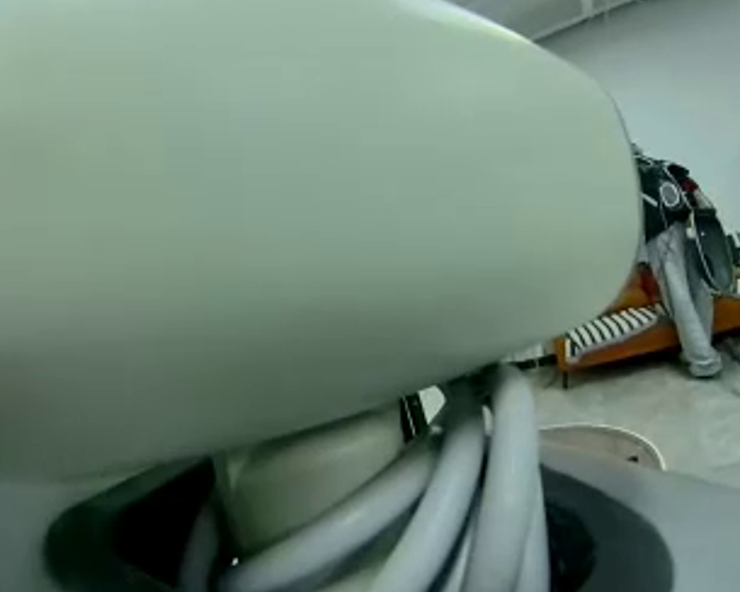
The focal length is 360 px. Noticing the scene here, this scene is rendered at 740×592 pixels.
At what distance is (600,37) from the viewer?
2.396 meters

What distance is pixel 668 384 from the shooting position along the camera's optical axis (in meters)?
1.884

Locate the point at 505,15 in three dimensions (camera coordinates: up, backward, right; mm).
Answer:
(2359, -2502, 1207)

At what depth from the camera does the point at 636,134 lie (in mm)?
2429

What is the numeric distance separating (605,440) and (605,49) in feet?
10.303

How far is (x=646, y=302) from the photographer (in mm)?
2305

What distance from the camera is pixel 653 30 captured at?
2.149 m

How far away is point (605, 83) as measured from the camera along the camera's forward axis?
2.468 metres

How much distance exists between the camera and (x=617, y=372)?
234.9 cm

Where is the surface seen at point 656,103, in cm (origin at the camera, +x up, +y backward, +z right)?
(147.4, -229.1, 235.2)

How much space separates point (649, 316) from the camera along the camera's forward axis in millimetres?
2113

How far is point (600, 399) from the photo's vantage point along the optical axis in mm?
2095

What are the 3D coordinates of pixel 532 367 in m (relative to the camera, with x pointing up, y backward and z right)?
(-0.652, -3.118, 1.427)
